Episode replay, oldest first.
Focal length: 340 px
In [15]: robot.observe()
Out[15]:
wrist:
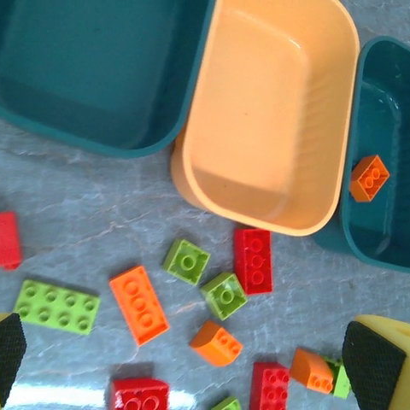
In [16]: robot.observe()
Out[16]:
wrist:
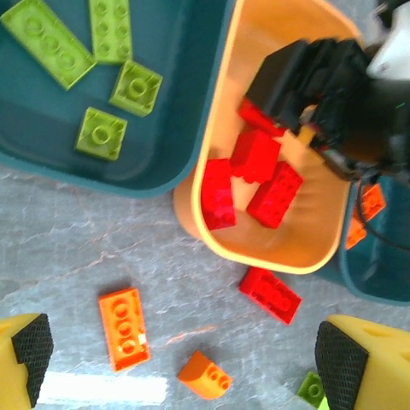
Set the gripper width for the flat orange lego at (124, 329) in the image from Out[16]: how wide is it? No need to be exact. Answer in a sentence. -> In reality, the flat orange lego at (124, 329) in the image from Out[16] is 34 millimetres wide.
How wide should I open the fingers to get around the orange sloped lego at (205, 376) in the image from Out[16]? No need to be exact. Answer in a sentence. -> The width of the orange sloped lego at (205, 376) in the image from Out[16] is 42 millimetres.
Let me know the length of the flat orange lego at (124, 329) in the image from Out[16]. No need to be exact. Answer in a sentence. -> At full length, the flat orange lego at (124, 329) in the image from Out[16] measures close to 67 millimetres.
